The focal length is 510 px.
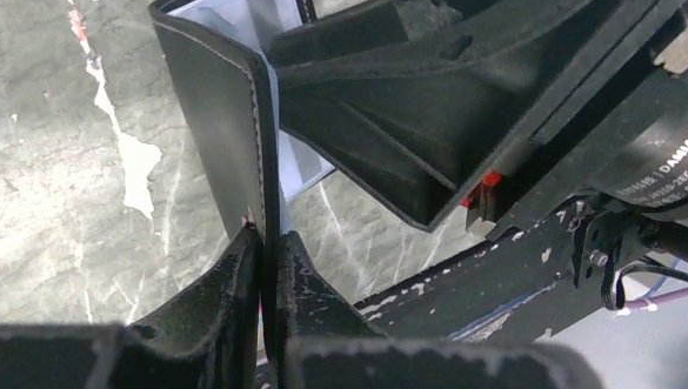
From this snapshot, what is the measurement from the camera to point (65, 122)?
0.587ft

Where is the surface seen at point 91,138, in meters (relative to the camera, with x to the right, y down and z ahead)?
(-0.098, -0.022, 0.186)

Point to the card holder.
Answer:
(226, 91)

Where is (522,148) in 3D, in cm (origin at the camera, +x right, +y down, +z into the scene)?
(5.0, -1.3, 14.8)

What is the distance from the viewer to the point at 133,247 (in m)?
0.215

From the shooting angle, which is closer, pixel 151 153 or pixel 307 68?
pixel 307 68

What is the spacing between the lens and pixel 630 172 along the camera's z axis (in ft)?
0.486

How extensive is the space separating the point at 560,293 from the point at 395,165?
0.291 metres

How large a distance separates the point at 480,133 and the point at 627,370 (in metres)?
0.511

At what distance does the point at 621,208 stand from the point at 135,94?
349 millimetres

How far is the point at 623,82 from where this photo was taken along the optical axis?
12.2 cm

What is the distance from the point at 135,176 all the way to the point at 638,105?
173 mm

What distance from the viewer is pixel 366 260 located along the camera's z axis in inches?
11.47

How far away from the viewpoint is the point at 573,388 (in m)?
0.034

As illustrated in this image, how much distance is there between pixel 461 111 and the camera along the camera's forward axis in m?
0.142

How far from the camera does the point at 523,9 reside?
0.117 metres

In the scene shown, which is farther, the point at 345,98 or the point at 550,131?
the point at 345,98

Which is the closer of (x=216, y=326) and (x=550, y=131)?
(x=216, y=326)
